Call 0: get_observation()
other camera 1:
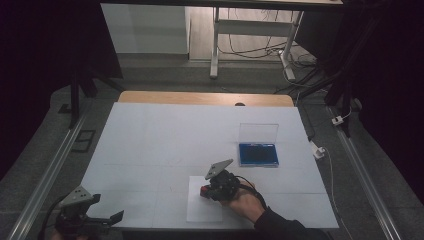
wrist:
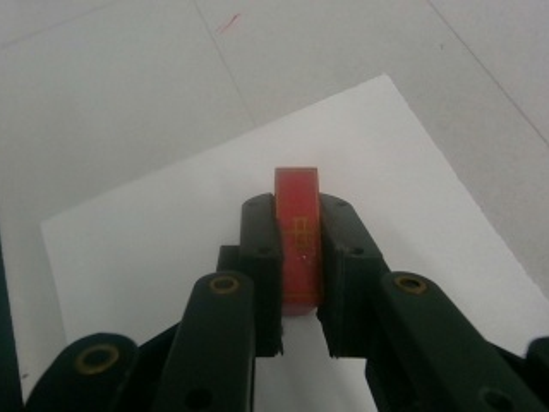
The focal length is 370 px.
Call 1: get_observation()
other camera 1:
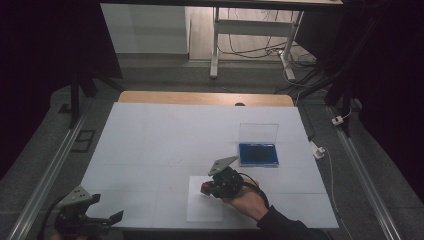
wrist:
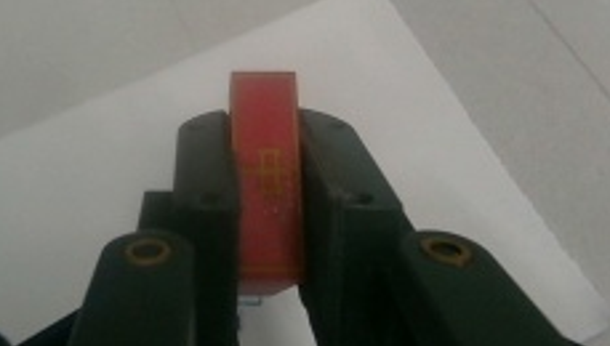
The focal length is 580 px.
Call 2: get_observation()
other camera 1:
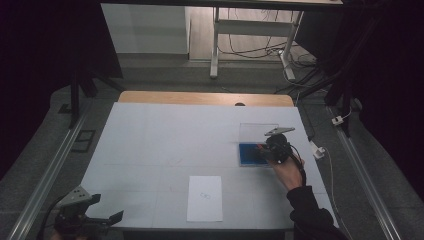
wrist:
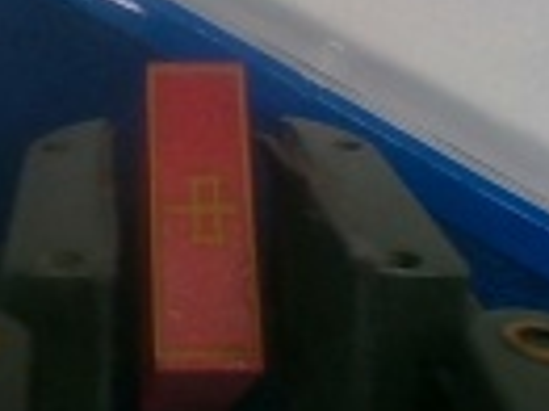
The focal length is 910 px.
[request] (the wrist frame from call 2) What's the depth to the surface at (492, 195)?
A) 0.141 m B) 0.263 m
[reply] A
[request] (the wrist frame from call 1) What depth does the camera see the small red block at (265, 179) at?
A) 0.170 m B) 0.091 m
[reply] B
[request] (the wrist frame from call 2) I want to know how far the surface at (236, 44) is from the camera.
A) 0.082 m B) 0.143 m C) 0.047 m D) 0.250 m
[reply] B
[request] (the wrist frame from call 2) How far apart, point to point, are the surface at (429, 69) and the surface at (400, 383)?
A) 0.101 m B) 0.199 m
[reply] A
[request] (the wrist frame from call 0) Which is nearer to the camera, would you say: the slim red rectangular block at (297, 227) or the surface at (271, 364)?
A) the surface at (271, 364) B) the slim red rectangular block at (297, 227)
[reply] B
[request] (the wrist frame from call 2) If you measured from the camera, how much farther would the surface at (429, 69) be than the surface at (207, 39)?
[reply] 0.026 m.
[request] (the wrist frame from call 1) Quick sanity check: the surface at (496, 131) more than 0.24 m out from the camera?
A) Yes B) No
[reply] B
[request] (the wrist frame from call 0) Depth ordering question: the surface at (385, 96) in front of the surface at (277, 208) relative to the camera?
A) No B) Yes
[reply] A
